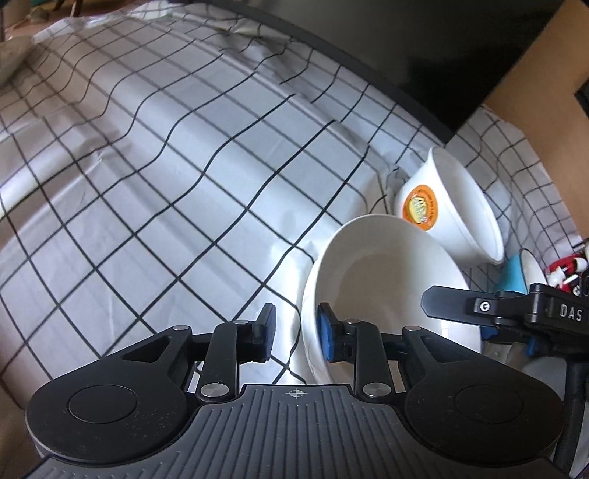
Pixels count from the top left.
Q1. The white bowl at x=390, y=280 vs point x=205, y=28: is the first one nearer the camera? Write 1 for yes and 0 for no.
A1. 1

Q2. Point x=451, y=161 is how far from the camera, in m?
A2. 0.295 m

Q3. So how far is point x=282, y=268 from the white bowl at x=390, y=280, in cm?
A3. 8.6 cm

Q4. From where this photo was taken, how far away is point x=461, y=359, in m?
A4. 0.069 m

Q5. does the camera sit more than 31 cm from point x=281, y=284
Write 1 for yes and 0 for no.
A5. 0

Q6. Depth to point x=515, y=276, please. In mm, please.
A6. 281 mm

